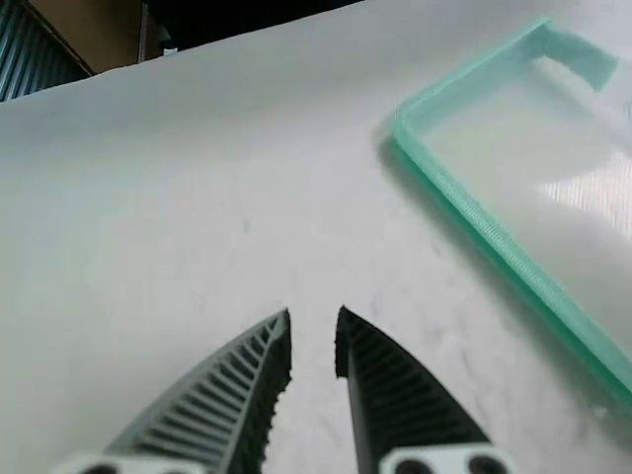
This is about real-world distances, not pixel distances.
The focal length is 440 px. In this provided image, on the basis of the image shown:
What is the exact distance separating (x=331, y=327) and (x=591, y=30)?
0.886 ft

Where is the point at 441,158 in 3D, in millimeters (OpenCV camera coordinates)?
(80, -52, 286)

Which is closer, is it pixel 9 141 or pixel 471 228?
pixel 471 228

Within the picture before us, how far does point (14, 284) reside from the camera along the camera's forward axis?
1.016 feet

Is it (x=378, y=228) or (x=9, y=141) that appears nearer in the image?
(x=378, y=228)

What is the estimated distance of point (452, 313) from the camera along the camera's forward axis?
9.47 inches

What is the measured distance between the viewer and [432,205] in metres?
0.272

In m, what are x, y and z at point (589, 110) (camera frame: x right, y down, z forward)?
(0.172, -0.082, 0.282)

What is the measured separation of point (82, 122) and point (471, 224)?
317mm

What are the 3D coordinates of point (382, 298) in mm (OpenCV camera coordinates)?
(37, 33, 250)

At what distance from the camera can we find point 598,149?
0.269 m

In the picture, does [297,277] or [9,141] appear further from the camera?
[9,141]

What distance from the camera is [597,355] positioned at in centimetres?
21.3

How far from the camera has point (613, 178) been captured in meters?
0.260

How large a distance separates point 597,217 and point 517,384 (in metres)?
0.107

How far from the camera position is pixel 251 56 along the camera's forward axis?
36.3 centimetres

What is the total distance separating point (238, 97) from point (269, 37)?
0.066 metres

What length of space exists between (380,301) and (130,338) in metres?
0.152

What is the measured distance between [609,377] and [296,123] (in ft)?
0.784

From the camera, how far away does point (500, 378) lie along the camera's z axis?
22.3 cm

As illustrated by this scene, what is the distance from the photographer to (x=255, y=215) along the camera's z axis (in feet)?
0.956
